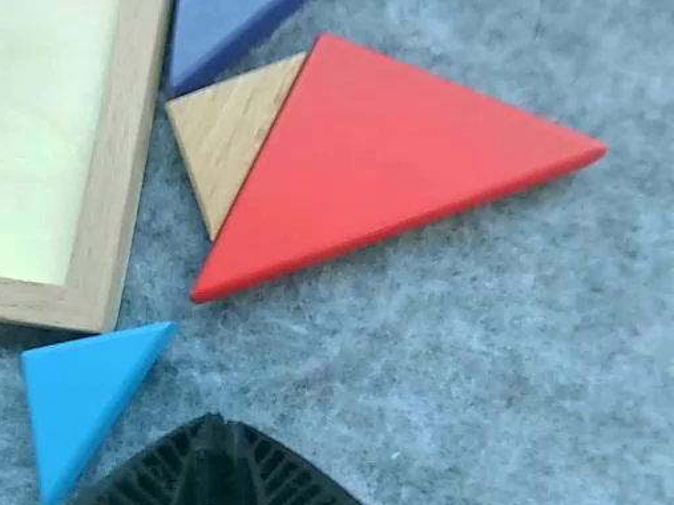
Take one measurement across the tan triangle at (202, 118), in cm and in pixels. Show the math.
Real size ≈ 2.3 cm
Edge pixels: (169, 101), (259, 147)
Apparent size = sqrt((259 - 169)^2 + (147 - 101)^2) = 101 px
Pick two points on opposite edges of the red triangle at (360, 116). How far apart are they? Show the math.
Real size ≈ 4.7 cm
Edge pixels: (331, 35), (401, 230)
Apparent size = sqrt((401 - 331)^2 + (230 - 35)^2) = 207 px
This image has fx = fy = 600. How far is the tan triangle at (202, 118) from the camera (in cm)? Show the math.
Distance = focal length * real size / apparent size = 600 * 2.3 / 101 = 13.7 cm
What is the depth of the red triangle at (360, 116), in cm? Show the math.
Distance = focal length * real size / apparent size = 600 * 4.7 / 207 = 13.6 cm
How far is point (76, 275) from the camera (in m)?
0.13
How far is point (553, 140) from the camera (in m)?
0.13
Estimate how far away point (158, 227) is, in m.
0.14
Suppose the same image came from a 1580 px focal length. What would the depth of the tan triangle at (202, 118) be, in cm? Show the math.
Distance = focal length * real size / apparent size = 1580 * 2.3 / 101 = 36.0 cm
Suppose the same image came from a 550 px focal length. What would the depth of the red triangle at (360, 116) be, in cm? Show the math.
Distance = focal length * real size / apparent size = 550 * 4.7 / 207 = 12.5 cm
